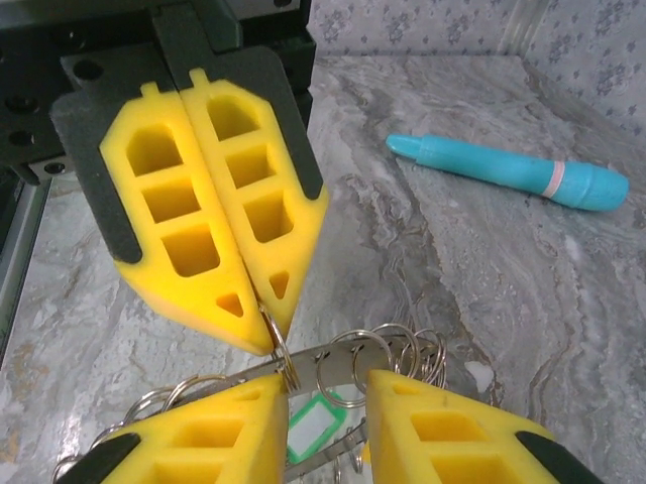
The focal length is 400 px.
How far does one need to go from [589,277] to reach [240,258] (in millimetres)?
352

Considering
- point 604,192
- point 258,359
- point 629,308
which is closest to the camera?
point 258,359

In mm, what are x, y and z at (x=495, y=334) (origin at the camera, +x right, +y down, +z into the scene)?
(125, 67, 287)

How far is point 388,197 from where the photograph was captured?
38.5 cm

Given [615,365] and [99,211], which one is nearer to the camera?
[99,211]

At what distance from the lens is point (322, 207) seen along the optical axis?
98 millimetres

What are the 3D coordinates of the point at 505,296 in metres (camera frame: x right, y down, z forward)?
(0.144, 0.044, 0.313)

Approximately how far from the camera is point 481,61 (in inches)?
26.42

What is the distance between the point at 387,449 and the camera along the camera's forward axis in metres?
0.067

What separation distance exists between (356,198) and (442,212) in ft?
0.273

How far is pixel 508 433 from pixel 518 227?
0.351 meters

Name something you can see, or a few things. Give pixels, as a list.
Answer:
- keys (313, 424)
- keyring (321, 387)

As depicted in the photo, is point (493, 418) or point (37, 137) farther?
point (37, 137)

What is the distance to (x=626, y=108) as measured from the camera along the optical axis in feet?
1.867

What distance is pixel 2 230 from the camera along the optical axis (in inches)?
11.89

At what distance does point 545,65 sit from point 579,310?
1.831 ft

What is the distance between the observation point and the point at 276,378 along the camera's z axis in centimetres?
8.6

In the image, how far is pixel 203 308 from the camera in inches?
3.41
